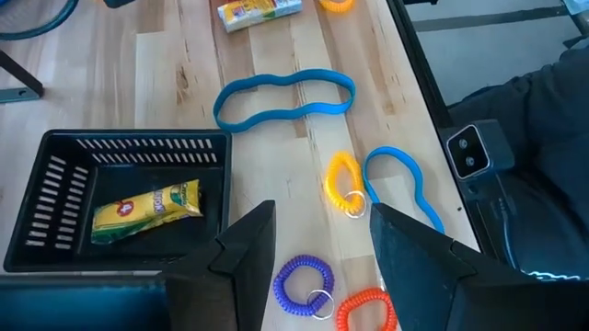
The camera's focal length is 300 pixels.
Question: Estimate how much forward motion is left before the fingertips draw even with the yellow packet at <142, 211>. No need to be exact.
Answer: approx. 12 cm

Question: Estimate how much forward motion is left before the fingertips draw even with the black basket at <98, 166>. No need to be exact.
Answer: approx. 17 cm

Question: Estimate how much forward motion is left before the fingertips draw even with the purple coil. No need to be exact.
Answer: approx. 10 cm

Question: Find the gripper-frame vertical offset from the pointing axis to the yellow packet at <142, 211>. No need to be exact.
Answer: down by 6 cm

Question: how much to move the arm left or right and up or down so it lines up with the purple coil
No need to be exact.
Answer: left by 1 cm, down by 14 cm

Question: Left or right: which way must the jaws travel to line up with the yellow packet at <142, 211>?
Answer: left

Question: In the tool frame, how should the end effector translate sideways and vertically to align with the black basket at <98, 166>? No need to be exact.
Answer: left by 20 cm, down by 4 cm

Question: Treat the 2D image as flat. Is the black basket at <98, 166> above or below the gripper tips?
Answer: above

